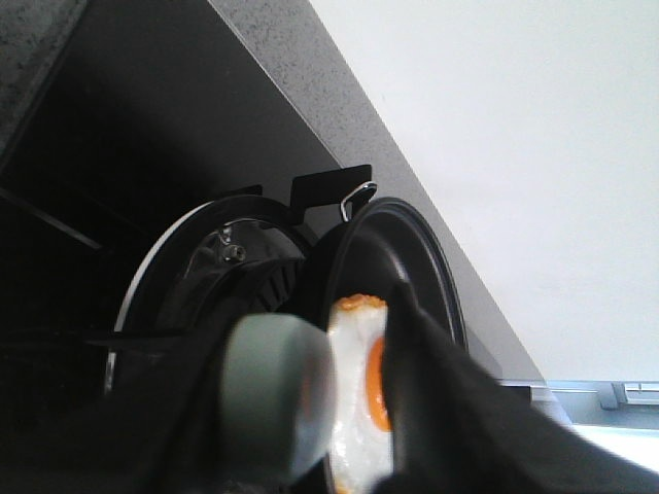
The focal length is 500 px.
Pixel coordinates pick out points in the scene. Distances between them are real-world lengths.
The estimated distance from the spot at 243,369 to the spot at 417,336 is 0.036 metres.
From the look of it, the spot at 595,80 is 0.400 metres from the camera.
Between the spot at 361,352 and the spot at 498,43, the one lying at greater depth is the spot at 498,43.
